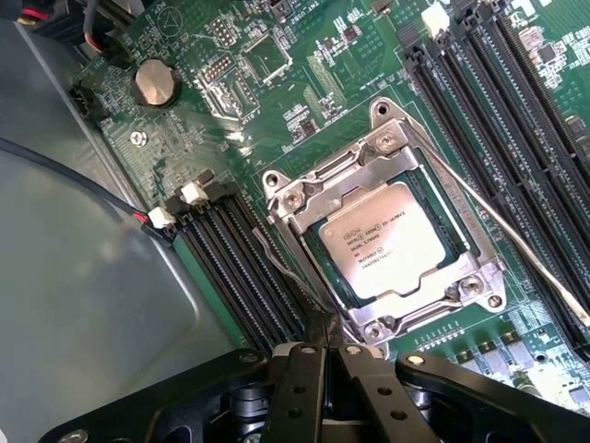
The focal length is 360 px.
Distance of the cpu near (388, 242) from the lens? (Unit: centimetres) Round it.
15 cm
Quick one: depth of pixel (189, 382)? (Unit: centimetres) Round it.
9 cm
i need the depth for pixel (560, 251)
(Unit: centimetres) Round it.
14 cm
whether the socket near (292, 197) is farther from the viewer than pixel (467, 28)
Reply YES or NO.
YES
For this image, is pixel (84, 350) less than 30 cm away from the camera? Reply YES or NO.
YES
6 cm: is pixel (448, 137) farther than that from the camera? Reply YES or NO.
YES
